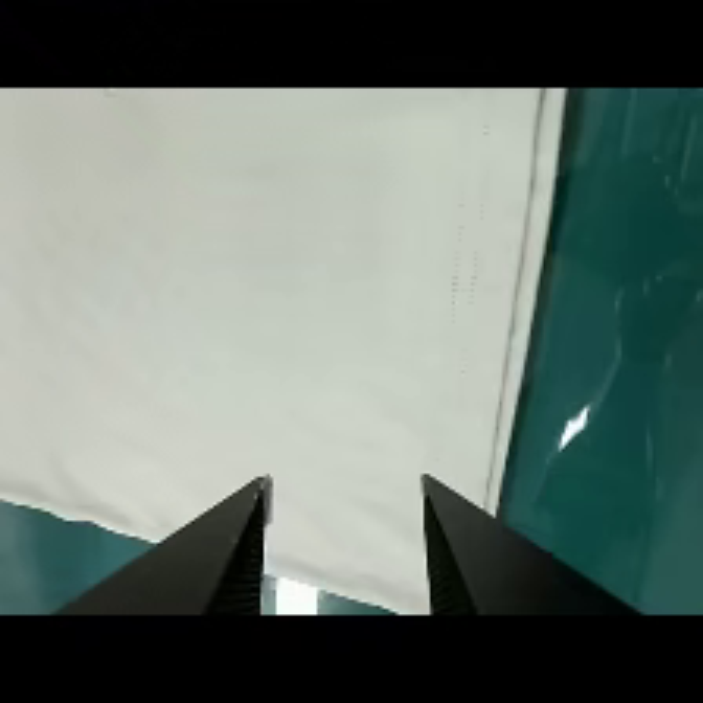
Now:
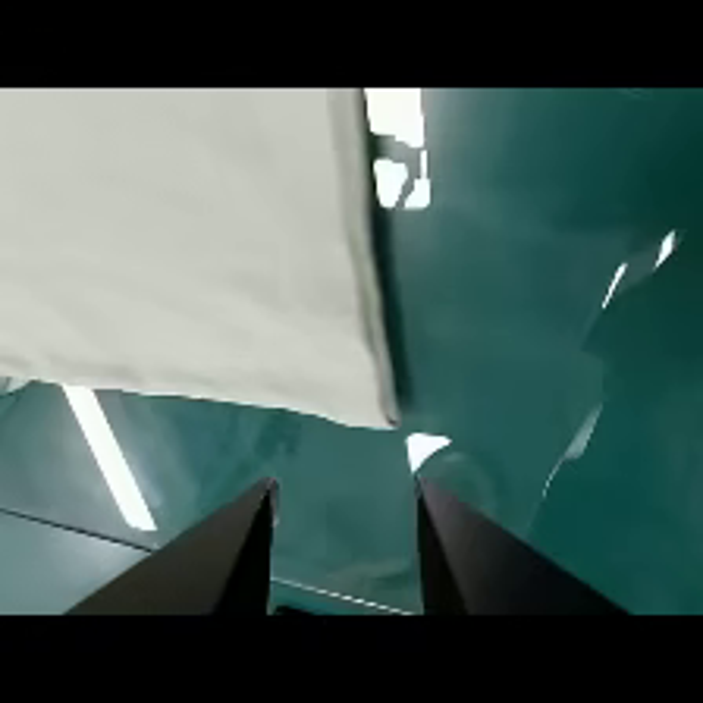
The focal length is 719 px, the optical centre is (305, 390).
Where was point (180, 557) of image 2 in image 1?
on the gripper
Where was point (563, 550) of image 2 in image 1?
out of view
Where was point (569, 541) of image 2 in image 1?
out of view
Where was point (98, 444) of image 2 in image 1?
hidden
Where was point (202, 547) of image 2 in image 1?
on the gripper
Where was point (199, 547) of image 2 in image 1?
on the gripper
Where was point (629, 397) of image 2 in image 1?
out of view
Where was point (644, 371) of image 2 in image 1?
out of view
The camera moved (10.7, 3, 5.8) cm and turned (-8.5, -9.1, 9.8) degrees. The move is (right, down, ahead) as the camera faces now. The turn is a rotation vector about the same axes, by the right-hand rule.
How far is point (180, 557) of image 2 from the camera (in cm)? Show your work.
Same point in image 1: it moves with the camera, so can't triangulate
Depth by eye ~ 12.2 cm
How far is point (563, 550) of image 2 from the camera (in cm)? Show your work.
Same point in image 1: out of view, so can't triangulate
Depth by eye ~ 26.8 cm
